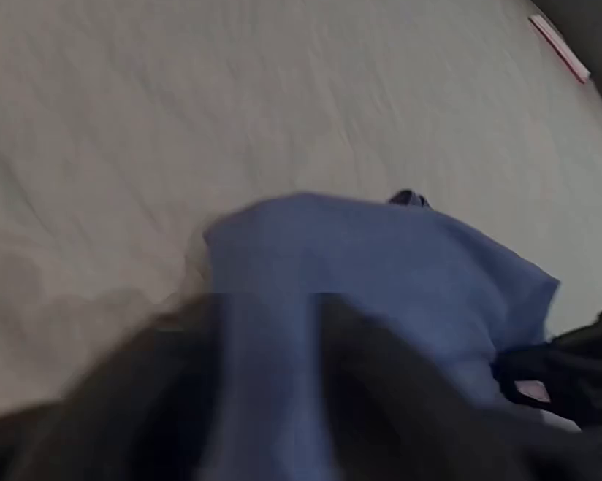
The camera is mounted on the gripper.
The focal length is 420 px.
### From the viewpoint of this shot, is the surface at (442, 125) under 600 millimeters away?
yep

### how far away is the surface at (69, 20) from the surface at (470, 27)
Use millimeters. A rough figure will do. Tell me briefly.
About 561 millimeters, straight-line.

### Which is nearer to us in this shot, the surface at (50, 128) or the surface at (258, 132)? Tell me briefly.
The surface at (50, 128) is closer.

### If you measured from the camera, would the surface at (69, 20) or the surface at (581, 93) be closer? Tell me briefly.
The surface at (69, 20).

